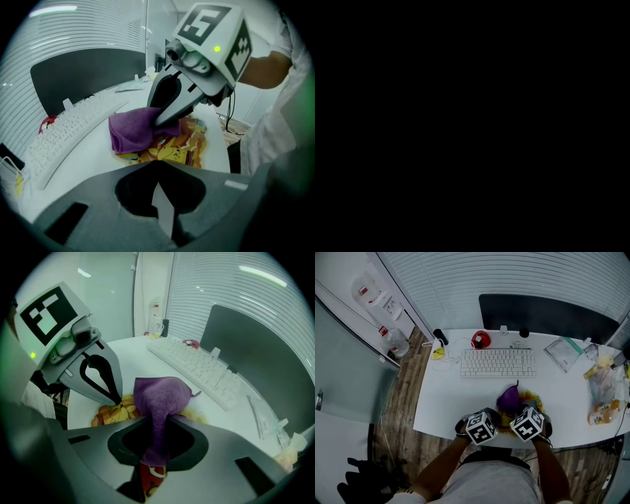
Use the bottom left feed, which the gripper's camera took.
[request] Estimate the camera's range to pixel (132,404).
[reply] 13.8 cm.
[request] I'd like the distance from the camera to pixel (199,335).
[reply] 39.4 cm.
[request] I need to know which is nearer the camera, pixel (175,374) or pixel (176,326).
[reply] Pixel (175,374).
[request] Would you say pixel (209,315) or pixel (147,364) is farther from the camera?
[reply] Pixel (209,315).
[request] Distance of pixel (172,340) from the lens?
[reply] 31.4 cm.
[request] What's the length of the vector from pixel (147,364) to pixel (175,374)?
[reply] 9.4 cm.
